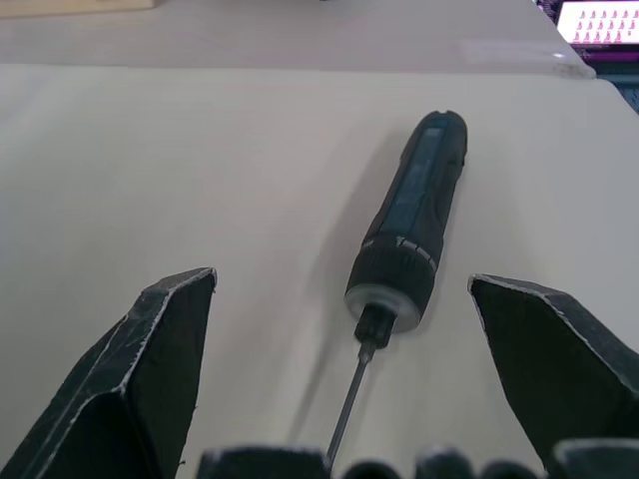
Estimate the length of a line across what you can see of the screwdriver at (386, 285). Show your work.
Real span: about 3.6 cm
Opposite edges: (350, 272), (428, 301)
Apparent span = sqrt((428 - 350)^2 + (301 - 272)^2) = 83 px
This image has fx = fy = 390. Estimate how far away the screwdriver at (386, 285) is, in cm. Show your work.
Distance = focal length * real span / apparent span = 390 * 3.6 / 83 = 16.9 cm
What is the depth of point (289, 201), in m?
0.25
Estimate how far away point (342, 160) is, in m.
0.28
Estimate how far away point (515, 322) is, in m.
0.08
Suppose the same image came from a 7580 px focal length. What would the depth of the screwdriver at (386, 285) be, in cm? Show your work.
Distance = focal length * real span / apparent span = 7580 * 3.6 / 83 = 328.8 cm
